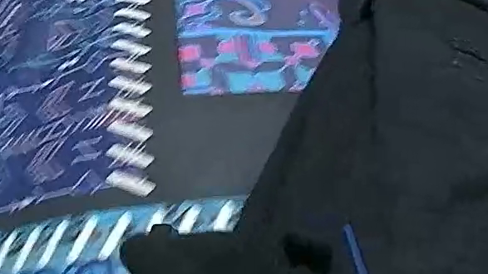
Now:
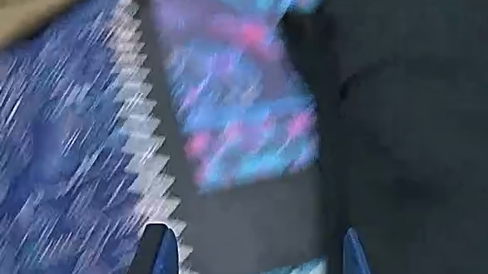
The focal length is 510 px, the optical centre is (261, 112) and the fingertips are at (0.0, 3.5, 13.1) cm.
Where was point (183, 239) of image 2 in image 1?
[146, 147]
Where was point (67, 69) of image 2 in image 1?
out of view
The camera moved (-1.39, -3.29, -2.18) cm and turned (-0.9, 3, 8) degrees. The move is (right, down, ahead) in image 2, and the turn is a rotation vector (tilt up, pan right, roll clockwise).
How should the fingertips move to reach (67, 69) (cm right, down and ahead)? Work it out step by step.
In image 1: out of view, so can't triangulate
Estimated depth ≈ 24.6 cm
Right of the camera ≈ -9.9 cm
Down from the camera ≈ -2.2 cm
From the fingertips = (right, down, depth) − fingertips = (-9.9, -2.2, 24.6) − (0.0, 3.5, 13.1) = (-9.9, -5.7, 11.5) cm
Would closing now pinch that exact spot? no
